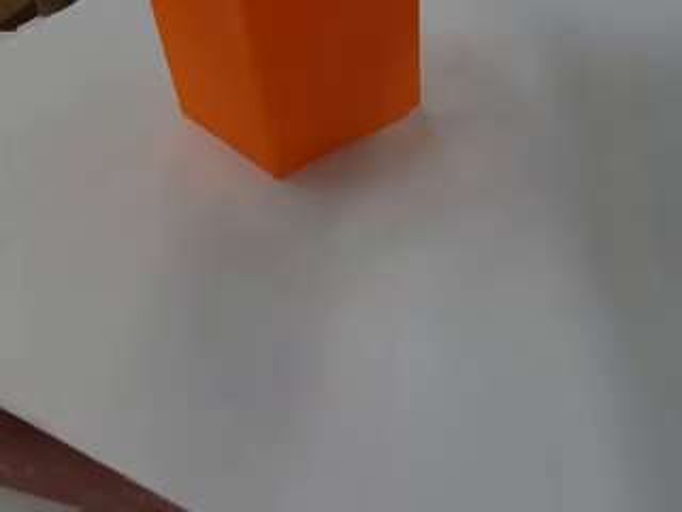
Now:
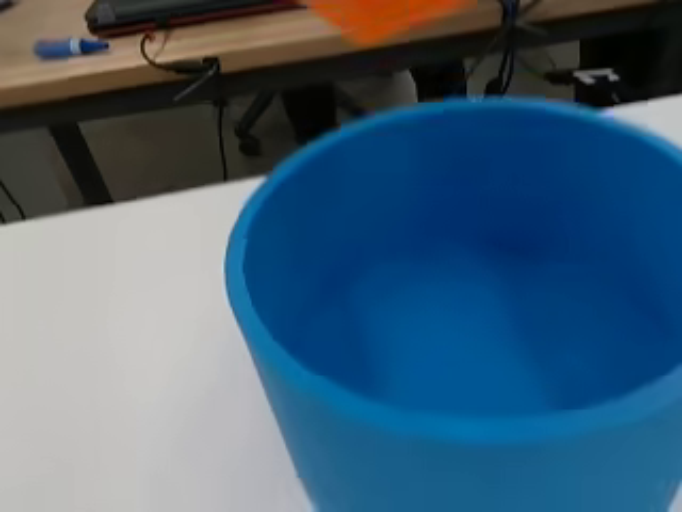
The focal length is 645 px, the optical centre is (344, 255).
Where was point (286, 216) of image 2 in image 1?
out of view
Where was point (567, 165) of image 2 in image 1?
out of view
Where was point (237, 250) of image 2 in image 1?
out of view
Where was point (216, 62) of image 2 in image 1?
out of view
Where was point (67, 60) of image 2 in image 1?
out of view
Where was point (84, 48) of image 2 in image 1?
out of view
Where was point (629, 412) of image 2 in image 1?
out of view
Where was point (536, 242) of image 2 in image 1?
out of view
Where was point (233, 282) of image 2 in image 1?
out of view
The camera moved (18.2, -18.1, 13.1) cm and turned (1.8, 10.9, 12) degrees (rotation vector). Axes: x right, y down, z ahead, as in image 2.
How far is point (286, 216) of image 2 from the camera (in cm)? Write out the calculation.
Same point in image 1: out of view, so can't triangulate
Depth by eye ~ 25.9 cm
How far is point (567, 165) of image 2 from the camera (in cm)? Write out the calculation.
Same point in image 1: out of view, so can't triangulate
Depth by eye ~ 27.1 cm
